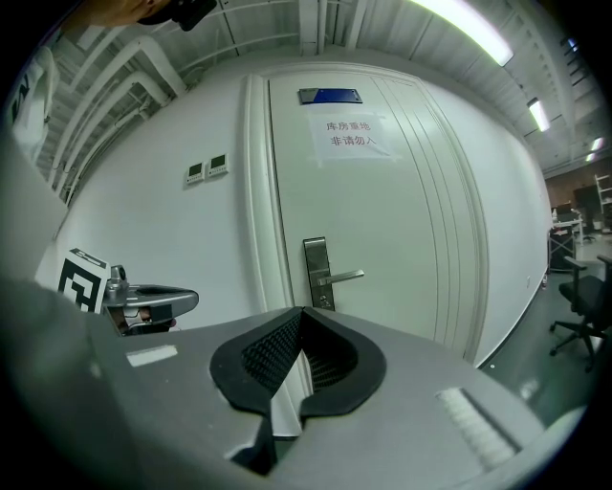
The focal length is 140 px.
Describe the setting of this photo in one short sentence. It is an indoor workspace with white walls, exposed ceiling beams and strip lights.
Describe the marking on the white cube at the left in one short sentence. It has a black and white square marker pattern, like a fiducial tag.
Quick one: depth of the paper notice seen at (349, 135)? 46.6 centimetres
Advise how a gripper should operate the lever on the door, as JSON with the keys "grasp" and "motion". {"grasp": "close gently around the free end of the lever", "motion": "press the lever down, then push or pull the door gently"}
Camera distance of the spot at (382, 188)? 45.7 centimetres
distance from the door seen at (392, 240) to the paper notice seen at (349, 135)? 42.2 centimetres
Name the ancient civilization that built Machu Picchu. The Inca
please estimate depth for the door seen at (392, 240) 45.0 centimetres
